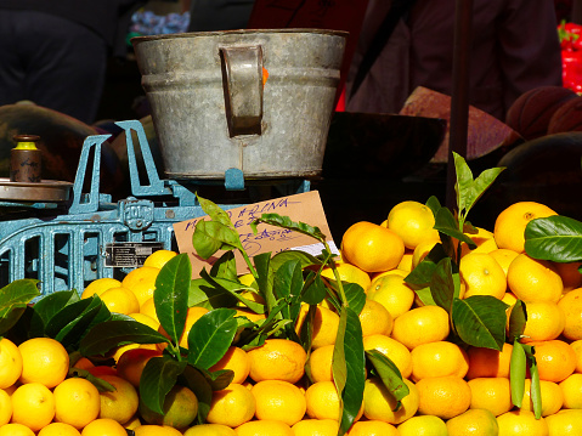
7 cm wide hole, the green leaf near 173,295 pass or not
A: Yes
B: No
A
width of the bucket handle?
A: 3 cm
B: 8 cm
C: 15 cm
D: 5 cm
D
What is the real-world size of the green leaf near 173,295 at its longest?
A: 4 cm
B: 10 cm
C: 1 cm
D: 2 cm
B
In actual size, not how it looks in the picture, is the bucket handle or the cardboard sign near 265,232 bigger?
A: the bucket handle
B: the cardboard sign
B
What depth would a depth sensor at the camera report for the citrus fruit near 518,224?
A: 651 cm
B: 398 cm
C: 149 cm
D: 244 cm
C
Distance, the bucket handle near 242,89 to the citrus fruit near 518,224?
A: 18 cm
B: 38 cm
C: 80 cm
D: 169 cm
B
